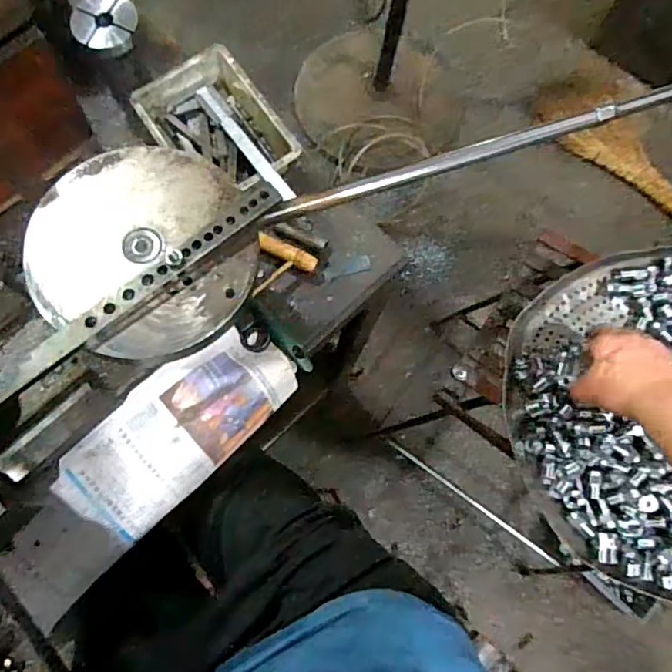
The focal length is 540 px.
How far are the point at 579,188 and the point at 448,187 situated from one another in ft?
1.383

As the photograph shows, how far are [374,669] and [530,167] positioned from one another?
141.6 centimetres

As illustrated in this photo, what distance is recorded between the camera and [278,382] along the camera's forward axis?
54.7cm

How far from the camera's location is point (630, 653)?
1.148 meters

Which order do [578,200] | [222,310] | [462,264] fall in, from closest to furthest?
1. [222,310]
2. [462,264]
3. [578,200]

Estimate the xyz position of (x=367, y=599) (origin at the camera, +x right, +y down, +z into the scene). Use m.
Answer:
(0.026, 0.243, 0.499)

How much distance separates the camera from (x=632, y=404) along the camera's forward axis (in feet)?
1.648

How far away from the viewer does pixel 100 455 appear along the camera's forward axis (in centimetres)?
48.8

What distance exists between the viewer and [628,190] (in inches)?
60.86

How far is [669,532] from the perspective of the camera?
1.883 feet

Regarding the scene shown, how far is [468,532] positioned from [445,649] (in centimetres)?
77.2

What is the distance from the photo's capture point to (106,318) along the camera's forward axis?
1.340 ft

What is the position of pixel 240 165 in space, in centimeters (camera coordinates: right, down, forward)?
(-10.8, -18.9, 59.7)

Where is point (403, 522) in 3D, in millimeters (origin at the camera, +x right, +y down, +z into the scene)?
(145, 417, 1228)

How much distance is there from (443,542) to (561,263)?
0.745 m

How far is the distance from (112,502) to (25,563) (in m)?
0.086

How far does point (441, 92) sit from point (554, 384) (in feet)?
4.064

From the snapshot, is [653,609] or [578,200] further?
[578,200]

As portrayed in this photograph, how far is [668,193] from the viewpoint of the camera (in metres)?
1.503

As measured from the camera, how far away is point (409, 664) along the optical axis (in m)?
0.472

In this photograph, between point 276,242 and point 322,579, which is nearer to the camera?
point 322,579

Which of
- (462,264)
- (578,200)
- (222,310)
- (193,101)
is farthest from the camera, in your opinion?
(578,200)

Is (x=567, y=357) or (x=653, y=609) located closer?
(x=567, y=357)
